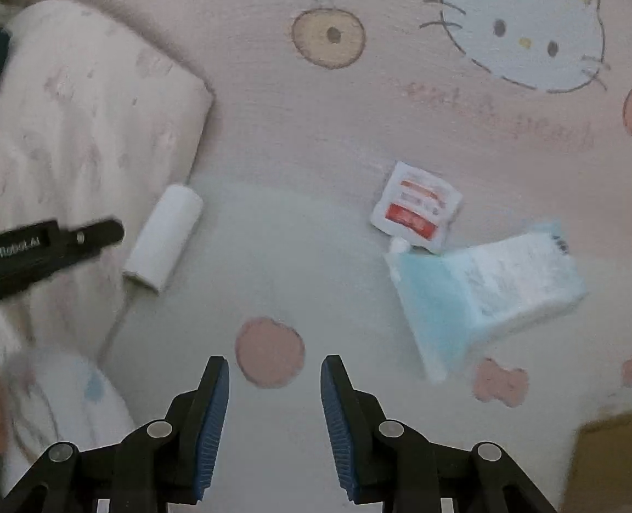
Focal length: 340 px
Q: I'd like the distance from the camera to the spot at x=466, y=150. Answer in millimeters. A rough figure will do. Number only.
A: 325
Q: Q: distance between the spot at x=461, y=341 and the spot at x=289, y=251 in millimeters? A rough figure will do. Number only.
A: 166
Q: Would you say the spot at x=289, y=251 or the spot at x=253, y=471 is farther from the camera?
A: spot at x=289, y=251
Q: Give me the depth of the spot at x=395, y=257. Answer in millimeters. A rough figure will do. Number only.
A: 265
